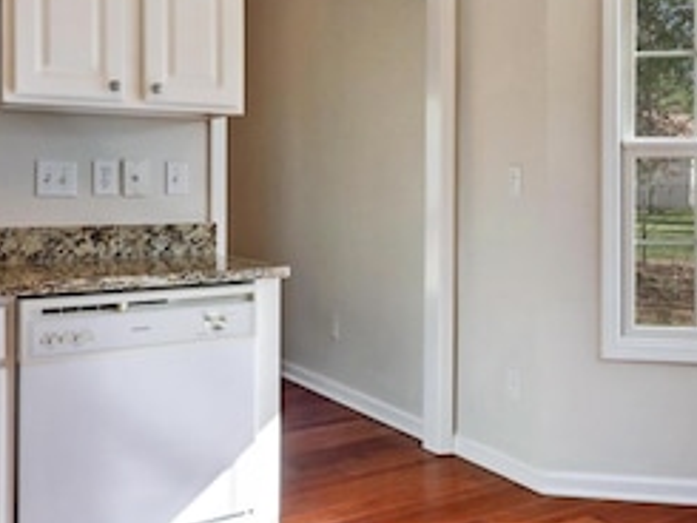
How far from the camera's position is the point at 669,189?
10.1 feet

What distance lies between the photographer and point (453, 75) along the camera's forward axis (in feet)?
11.8

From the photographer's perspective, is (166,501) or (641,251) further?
(641,251)

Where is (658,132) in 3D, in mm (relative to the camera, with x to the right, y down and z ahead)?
(1157, -482, 3084)

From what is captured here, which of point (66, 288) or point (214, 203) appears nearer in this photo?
point (66, 288)

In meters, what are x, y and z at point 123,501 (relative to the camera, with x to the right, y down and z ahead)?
(-0.58, 0.64, 2.53)

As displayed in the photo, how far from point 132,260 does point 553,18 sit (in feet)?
5.60

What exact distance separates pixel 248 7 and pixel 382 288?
2193mm

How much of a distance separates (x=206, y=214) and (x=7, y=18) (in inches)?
34.2

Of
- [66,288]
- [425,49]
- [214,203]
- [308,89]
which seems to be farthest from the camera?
[308,89]

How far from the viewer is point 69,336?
7.91ft

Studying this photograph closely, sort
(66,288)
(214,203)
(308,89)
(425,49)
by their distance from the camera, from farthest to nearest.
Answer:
(308,89), (425,49), (214,203), (66,288)

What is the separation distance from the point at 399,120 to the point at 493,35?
0.80m

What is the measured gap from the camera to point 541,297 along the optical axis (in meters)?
3.27

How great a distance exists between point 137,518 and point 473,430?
1.58 meters

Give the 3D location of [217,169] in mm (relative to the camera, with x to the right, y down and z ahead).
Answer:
(-429, -323, 3064)

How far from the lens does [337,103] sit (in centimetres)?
461

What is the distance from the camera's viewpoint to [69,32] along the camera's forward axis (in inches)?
101

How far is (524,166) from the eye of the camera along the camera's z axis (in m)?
3.30

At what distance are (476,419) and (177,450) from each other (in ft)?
4.88

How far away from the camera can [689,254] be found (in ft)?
10.1

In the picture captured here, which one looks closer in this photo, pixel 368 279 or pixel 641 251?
pixel 641 251

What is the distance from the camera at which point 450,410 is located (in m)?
3.79
